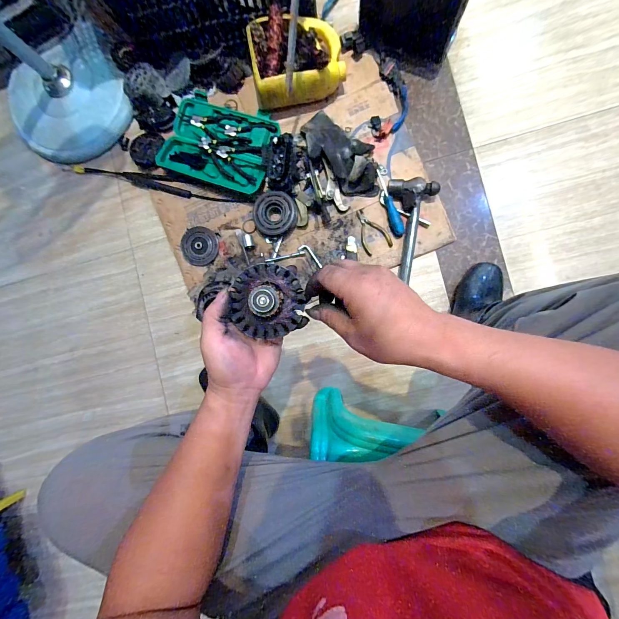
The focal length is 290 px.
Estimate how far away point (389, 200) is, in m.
0.719
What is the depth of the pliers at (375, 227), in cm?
75.1
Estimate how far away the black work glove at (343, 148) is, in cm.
74.1
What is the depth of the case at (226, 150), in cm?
80.0
